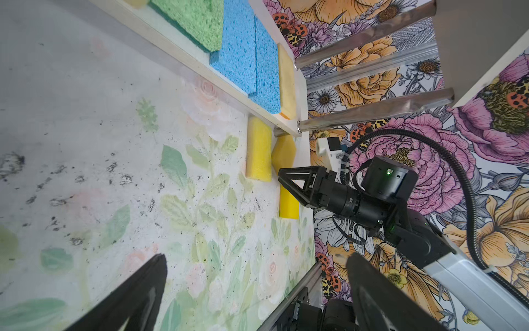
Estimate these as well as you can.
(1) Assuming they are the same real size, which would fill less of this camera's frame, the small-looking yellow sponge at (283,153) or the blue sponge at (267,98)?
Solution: the small-looking yellow sponge
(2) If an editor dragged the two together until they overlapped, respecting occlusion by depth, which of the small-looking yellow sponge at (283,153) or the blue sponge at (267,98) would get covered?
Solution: the small-looking yellow sponge
